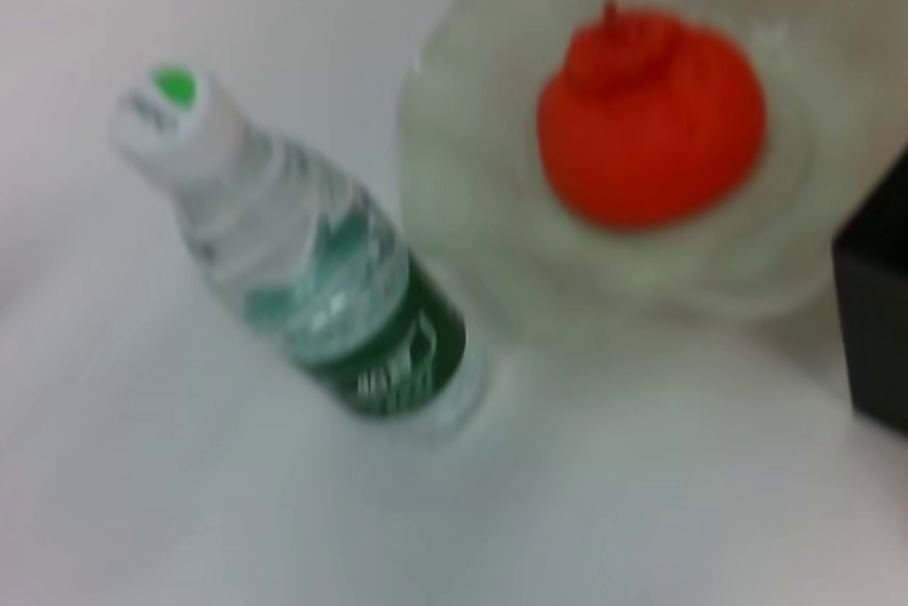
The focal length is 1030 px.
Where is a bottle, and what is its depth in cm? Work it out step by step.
Pixel: (284, 234)
Edges: (239, 315), (364, 189)
Size in the image = √((364 - 239)² + (315 - 189)²) = 177 px
Real size ≈ 5.5 cm
Distance from the camera = focal length · real size / size in the image = 1030 · 5.5 / 177 = 32.0 cm
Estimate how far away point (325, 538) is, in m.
0.402
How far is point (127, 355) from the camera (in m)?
0.483
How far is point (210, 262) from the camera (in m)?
0.306
